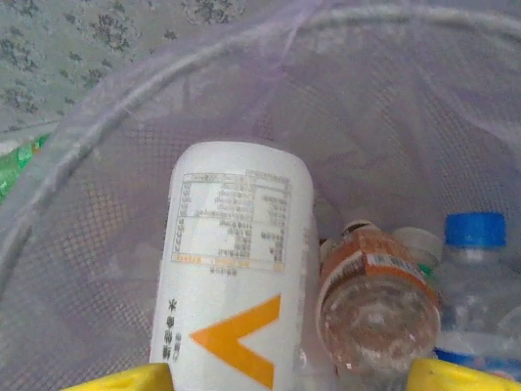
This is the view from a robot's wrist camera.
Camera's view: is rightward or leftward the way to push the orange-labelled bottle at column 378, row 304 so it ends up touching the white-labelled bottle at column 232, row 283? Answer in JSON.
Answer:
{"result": "leftward"}
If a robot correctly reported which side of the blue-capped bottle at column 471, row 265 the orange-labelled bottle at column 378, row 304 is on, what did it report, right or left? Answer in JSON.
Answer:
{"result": "left"}
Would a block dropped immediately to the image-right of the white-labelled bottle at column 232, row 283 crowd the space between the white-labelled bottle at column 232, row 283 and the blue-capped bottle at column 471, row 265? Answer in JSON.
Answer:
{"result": "yes"}
